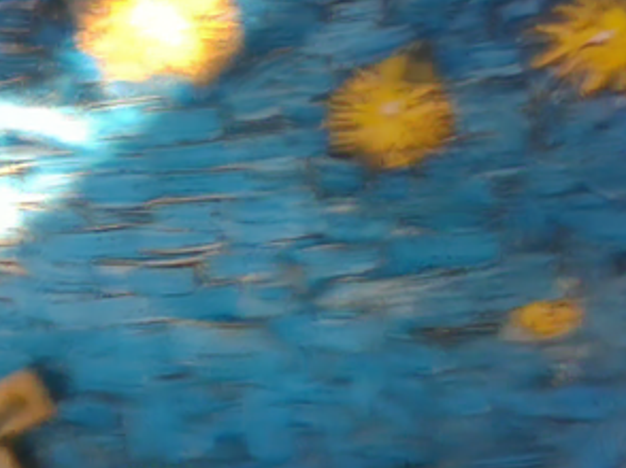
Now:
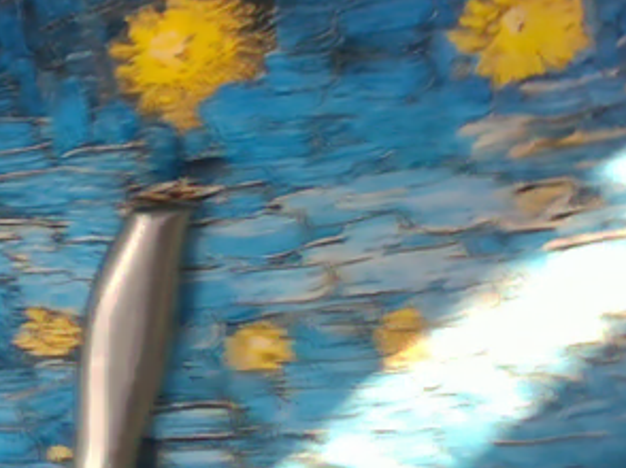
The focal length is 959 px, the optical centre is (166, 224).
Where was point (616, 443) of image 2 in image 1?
out of view
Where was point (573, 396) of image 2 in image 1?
out of view
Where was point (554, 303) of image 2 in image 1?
out of view
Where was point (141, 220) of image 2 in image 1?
out of view
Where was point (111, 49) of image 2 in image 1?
out of view
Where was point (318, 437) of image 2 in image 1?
out of view
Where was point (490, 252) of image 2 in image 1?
out of view
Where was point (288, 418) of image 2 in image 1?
out of view
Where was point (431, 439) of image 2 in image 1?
out of view
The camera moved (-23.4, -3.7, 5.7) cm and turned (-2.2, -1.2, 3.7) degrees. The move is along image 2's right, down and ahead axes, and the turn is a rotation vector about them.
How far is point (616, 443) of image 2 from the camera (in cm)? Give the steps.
In image 1: out of view, so can't triangulate
Estimated depth ~ 36.6 cm
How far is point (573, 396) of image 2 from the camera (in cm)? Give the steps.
In image 1: out of view, so can't triangulate
Estimated depth ~ 36.4 cm
